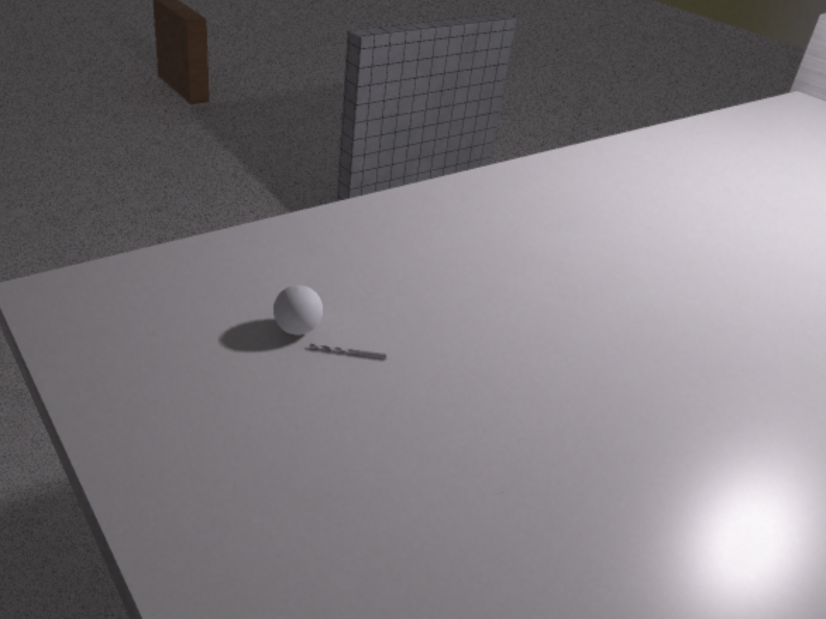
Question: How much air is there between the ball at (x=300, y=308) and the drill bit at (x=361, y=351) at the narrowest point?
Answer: 1.0 centimeters.

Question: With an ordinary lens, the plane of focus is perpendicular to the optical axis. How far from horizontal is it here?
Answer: 55°.

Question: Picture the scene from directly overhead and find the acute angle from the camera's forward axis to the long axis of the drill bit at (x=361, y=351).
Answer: 89°.

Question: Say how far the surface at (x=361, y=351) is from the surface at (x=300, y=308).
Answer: 6.3 centimeters.

